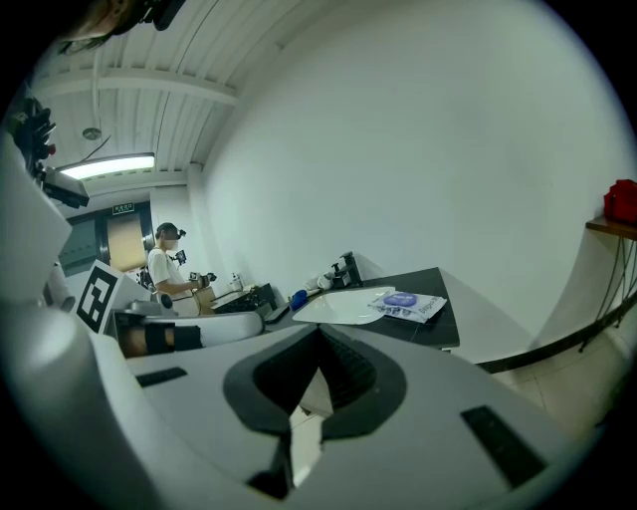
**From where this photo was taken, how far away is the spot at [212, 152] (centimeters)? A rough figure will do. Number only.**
161

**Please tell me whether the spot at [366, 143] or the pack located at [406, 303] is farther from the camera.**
spot at [366, 143]

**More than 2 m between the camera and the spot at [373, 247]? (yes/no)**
No

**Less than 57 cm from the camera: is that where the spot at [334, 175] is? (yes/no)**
No

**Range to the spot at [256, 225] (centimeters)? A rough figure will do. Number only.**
125

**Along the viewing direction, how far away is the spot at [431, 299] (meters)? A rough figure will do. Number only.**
0.34

